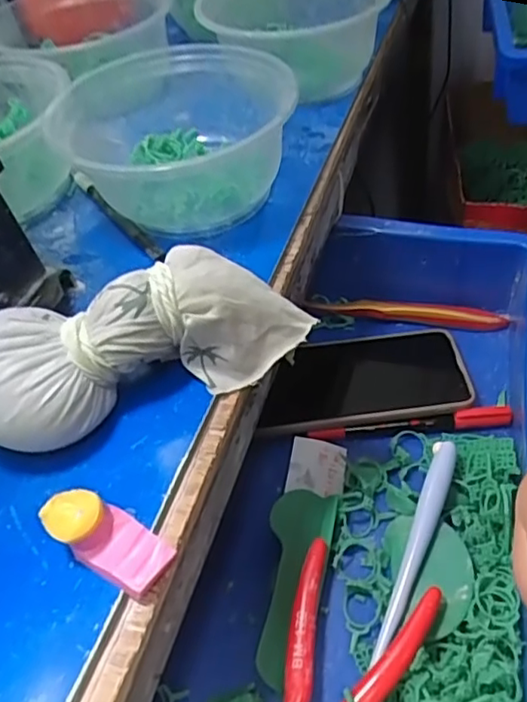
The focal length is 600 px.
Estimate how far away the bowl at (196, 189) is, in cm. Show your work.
Edge pixels: (45, 118), (289, 118)
True size across the line of sight ≈ 14.9 cm
Apparent size = 289 - 45 = 244 px
Distance from the camera = focal length × true size / apparent size = 600 × 14.9 / 244 = 36.6 cm
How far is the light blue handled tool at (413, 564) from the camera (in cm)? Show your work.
Edge pixels: (446, 440), (382, 656)
True size across the line of sight ≈ 12.3 cm
Apparent size = √((446 - 382)² + (656 - 440)²) = 225 px
Distance from the camera = focal length × true size / apparent size = 600 × 12.3 / 225 = 32.8 cm
